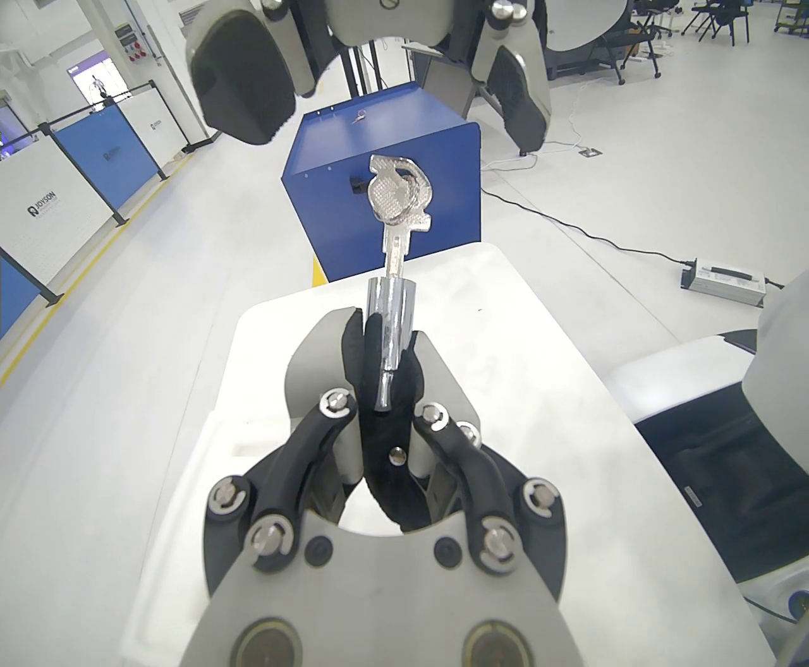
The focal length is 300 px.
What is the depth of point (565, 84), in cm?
313.4
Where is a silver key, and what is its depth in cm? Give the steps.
Position in the image: (397, 198)
Edges: (396, 276), (401, 158)
Apparent size = √((401 - 396)² + (276 - 158)²) = 118 px
Real size ≈ 4.9 cm
Distance = focal length × real size / apparent size = 300 × 4.9 / 118 = 12.5 cm
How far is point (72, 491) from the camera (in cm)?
119.1
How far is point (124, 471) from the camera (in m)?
1.204
